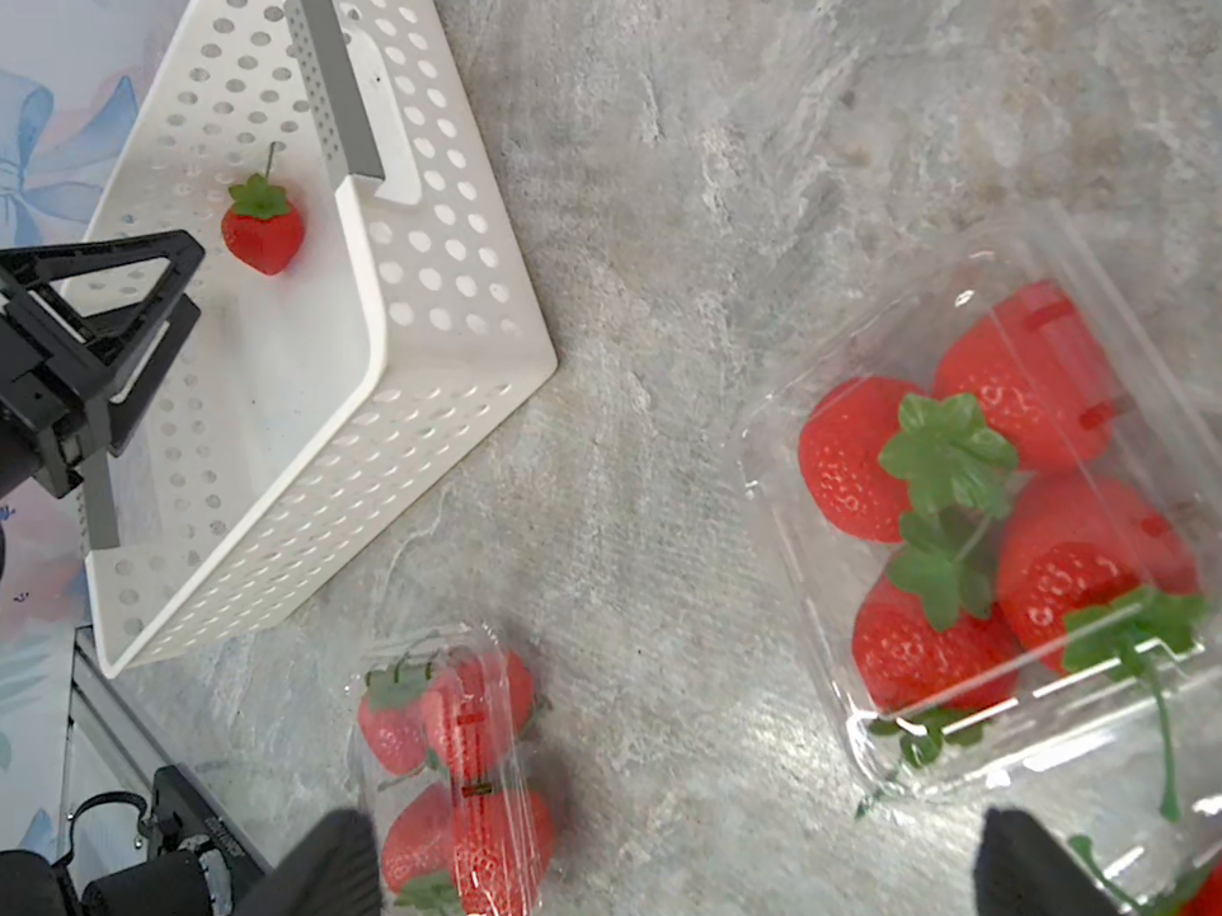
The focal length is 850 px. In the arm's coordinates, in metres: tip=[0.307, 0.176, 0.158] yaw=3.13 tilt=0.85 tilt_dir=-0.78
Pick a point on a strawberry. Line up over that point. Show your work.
Strawberry: at (1029, 360)
Spot straight below the gripper: (1032, 662)
Error right in the image ≈ 0.003 m
Error up in the image ≈ 0.060 m
Image right, in the arm's axes = (cos(yaw), sin(yaw)) = (cos(3.13), sin(3.13)) = (-1.000, 0.012)
Image up, in the arm's axes = (-sin(yaw), cos(yaw)) = (-0.012, -1.000)
Move = error right × image right + error up × image up = 0.003 × (-1.000, 0.012) + 0.060 × (-0.012, -1.000) = (-0.004, -0.060) m
New position = tip + move = (0.307, 0.176) + (-0.004, -0.060) = (0.303, 0.116) m
Length of the move = √((-0.004)² + (-0.060)²) = 0.060 m
Lined up before the move (within 0.02 m)? 0.060 ≥ 0.02, so no
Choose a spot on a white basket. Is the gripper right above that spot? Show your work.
White basket: at (377, 333)
Spot straight below the gripper: (1032, 662)
Error right in the image ≈ -0.177 m
Error up in the image ≈ 0.074 m
Image right, in the arm's axes = (cos(yaw), sin(yaw)) = (cos(3.13), sin(3.13)) = (-1.000, 0.012)
Image up, in the arm's axes = (-sin(yaw), cos(yaw)) = (-0.012, -1.000)
Move = error right × image right + error up × image up = -0.177 × (-1.000, 0.012) + 0.074 × (-0.012, -1.000) = (0.176, -0.076) m
New position = tip + move = (0.307, 0.176) + (0.176, -0.076) = (0.483, 0.100) m
Length of the move = √(0.176² + (-0.076)²) = 0.192 m
Lined up (within 0.02 m)? 0.192 ≥ 0.02, so no
